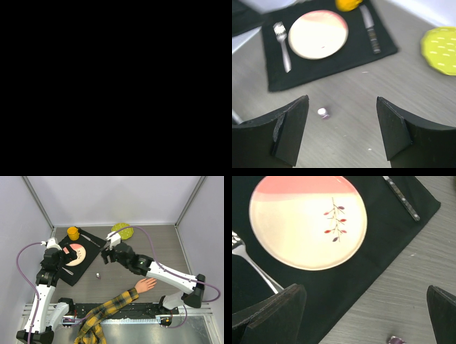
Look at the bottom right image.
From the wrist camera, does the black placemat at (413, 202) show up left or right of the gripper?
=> right
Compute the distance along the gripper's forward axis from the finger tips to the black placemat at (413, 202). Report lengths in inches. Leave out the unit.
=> 13.0
